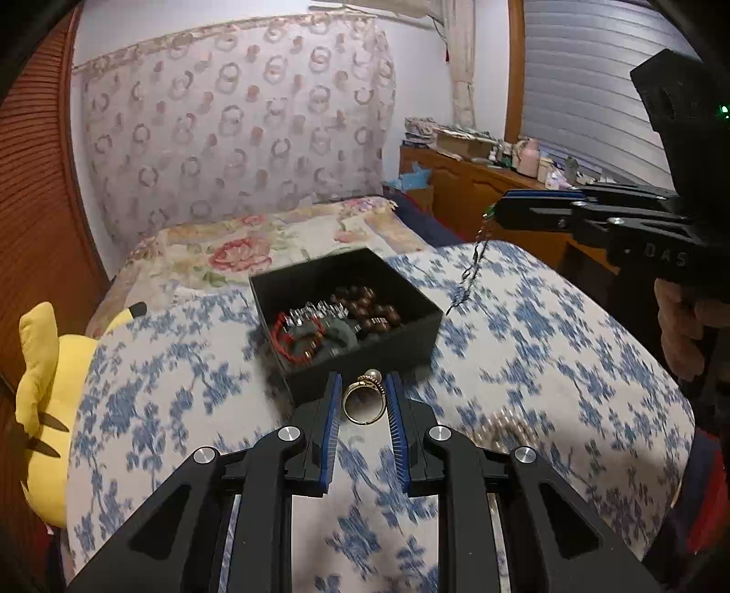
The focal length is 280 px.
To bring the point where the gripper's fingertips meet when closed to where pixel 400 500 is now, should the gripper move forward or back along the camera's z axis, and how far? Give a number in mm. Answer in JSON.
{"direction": "forward", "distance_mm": 21}

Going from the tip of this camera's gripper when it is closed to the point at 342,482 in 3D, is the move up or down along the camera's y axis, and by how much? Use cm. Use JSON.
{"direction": "down", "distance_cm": 8.1}

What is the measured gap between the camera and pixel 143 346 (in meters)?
0.246

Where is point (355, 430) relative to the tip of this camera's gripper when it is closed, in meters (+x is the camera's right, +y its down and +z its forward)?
(-0.007, 0.054, 0.064)

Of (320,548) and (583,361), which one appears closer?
(320,548)

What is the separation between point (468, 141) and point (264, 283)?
1.726 metres

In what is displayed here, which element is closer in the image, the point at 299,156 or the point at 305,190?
the point at 299,156

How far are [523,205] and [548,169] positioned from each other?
163.2 cm

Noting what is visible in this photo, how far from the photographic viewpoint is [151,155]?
1.246 metres

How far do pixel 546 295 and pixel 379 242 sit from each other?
78.8 centimetres

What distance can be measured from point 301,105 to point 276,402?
2027 mm

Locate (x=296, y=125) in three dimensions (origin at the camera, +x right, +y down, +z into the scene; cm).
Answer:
(-47.5, -129.2, 161.0)

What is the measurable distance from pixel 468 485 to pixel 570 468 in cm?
19.1

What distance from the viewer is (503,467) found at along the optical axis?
2.49 inches

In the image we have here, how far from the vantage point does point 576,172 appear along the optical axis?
1137 millimetres

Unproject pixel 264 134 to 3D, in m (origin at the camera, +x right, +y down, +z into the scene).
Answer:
(-0.684, -1.205, 1.555)

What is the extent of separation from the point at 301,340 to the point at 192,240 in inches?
44.50

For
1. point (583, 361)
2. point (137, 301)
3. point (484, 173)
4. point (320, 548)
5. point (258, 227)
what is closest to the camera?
point (320, 548)

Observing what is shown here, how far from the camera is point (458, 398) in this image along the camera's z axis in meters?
0.216

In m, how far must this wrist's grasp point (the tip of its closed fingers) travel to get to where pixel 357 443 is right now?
0.083

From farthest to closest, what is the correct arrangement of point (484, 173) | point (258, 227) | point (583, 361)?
point (484, 173)
point (258, 227)
point (583, 361)

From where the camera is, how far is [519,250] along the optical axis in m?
0.445

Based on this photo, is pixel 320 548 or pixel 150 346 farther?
pixel 150 346

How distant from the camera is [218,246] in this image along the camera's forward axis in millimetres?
1048

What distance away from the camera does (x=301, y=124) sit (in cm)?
161.8

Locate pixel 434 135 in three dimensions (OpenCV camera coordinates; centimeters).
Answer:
(50.8, -126.6, 170.1)

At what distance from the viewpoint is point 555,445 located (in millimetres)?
172
